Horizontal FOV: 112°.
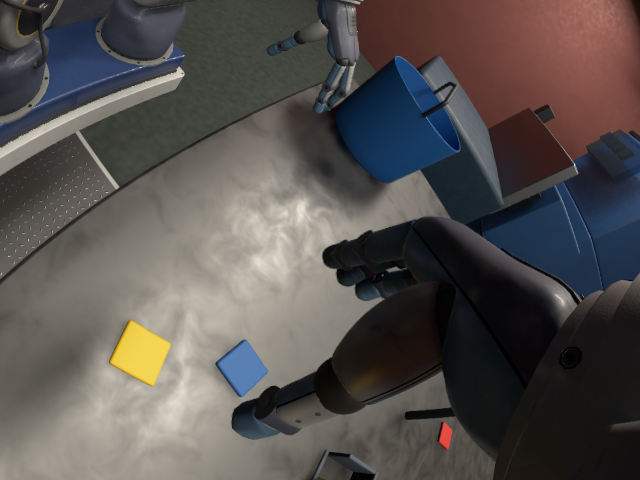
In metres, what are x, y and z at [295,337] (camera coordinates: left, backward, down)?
(0.039, -0.502, 0.155)

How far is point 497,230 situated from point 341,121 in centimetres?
167.8

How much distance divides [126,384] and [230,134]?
44.3 centimetres

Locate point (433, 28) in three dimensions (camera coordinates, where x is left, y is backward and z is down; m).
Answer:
(-1.486, -3.480, -2.769)

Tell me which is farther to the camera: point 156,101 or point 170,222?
point 156,101

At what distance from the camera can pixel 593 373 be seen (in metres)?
0.031

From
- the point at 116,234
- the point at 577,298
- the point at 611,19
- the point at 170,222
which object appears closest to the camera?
the point at 577,298

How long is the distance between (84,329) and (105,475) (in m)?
0.168

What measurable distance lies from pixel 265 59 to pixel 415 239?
2668 millimetres

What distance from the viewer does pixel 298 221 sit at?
60.5cm

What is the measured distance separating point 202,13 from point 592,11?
4507 millimetres

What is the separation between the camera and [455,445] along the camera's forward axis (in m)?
0.720

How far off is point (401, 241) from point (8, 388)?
0.389m

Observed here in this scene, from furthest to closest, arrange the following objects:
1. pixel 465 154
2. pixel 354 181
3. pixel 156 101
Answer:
pixel 156 101 > pixel 465 154 > pixel 354 181

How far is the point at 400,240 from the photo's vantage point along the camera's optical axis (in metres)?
0.127

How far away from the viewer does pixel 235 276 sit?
466mm

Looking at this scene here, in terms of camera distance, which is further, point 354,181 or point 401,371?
point 354,181

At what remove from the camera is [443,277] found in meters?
0.084

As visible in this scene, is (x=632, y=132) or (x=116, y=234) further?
(x=632, y=132)

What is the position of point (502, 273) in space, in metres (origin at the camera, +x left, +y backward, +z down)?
(-0.042, -0.067, 0.008)

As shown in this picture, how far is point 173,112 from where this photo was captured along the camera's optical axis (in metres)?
1.517

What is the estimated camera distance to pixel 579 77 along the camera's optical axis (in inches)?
116.29

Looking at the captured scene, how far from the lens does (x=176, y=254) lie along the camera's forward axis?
0.410m
